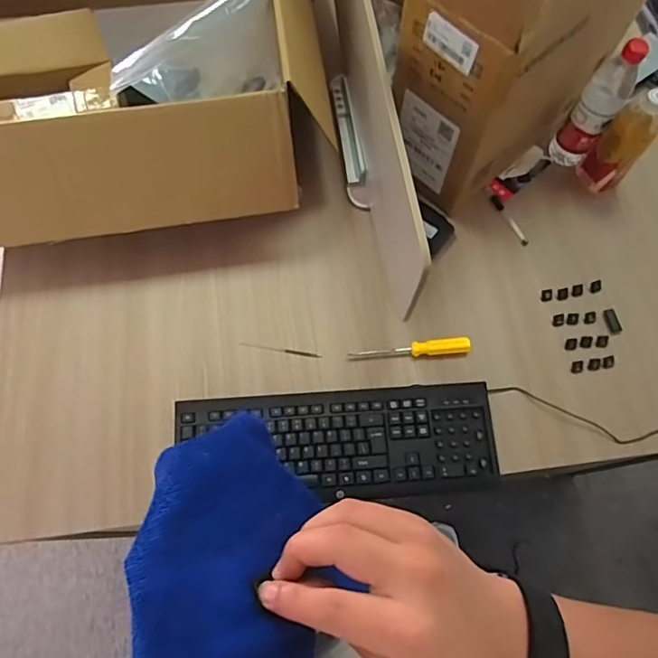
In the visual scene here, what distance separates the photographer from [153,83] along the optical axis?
674 millimetres

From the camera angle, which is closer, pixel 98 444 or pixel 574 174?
pixel 98 444

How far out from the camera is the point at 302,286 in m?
0.84

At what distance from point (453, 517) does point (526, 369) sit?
2.595 feet

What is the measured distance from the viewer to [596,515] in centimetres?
145.3

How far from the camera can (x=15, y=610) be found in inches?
51.96

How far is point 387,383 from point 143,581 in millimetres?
552

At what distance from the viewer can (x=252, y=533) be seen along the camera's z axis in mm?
304

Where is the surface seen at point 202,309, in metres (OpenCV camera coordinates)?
(-0.196, -0.030, 0.808)

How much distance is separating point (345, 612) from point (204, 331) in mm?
584

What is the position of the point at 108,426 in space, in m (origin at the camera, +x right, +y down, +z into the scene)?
(-0.314, 0.138, 0.745)

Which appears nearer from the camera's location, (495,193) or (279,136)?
(279,136)

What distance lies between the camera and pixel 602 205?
0.92 m

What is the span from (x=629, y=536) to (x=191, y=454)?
1.52 metres

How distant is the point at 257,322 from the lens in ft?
2.64

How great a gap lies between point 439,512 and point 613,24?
3.852 ft

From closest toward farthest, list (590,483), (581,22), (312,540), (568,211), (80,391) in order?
(312,540) < (581,22) < (80,391) < (568,211) < (590,483)

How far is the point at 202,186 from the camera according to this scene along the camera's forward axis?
74.3cm

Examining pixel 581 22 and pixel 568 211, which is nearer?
pixel 581 22

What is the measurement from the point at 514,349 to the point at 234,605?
63.6 cm

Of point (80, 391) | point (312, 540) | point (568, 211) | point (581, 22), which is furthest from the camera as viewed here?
point (568, 211)

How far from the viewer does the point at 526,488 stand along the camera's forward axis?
146.1 cm

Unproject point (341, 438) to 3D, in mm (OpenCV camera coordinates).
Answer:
(17, 153, 728)
